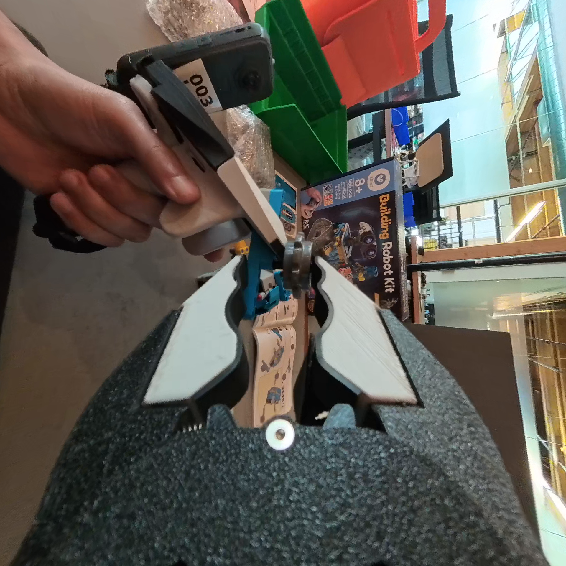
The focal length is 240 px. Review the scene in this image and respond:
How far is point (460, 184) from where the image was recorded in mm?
3546

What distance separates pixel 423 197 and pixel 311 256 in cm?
256.1

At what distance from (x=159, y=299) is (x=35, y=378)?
12.1cm

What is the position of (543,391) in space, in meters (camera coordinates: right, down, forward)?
(4.164, 1.734, 3.801)

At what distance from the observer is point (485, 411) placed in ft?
1.463

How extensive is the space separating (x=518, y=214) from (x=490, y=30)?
2.839 m

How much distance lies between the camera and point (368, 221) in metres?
0.503

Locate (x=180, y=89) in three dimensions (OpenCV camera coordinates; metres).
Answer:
(-0.056, -0.106, 0.130)

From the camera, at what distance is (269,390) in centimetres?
45.1

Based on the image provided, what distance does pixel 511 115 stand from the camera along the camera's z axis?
367.7 cm

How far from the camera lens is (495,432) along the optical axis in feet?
1.422

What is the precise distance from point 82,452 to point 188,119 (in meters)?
0.147

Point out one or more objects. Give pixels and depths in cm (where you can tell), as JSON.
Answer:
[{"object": "dark kit box", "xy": [355, 245], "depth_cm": 52.3}, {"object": "open instruction booklet", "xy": [274, 352], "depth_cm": 45.4}, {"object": "orange bin", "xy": [368, 46], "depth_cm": 49.6}, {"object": "partly built blue model", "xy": [260, 284]}]

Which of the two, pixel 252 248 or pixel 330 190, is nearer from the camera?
pixel 252 248

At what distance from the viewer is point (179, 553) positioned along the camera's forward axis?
37mm

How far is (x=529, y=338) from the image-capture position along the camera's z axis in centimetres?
377.5

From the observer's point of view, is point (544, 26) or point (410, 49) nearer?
point (410, 49)

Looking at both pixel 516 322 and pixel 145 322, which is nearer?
pixel 145 322
